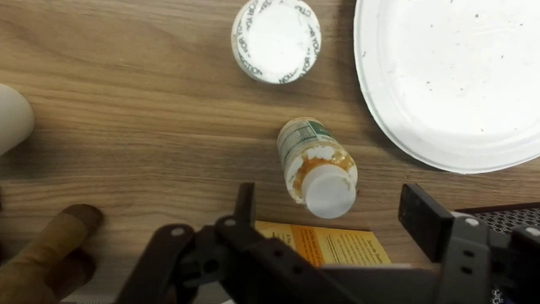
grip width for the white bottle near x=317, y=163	3.9cm
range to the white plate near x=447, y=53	22.9cm
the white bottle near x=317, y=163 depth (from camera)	16.4cm
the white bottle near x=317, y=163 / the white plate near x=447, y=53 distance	14.7cm
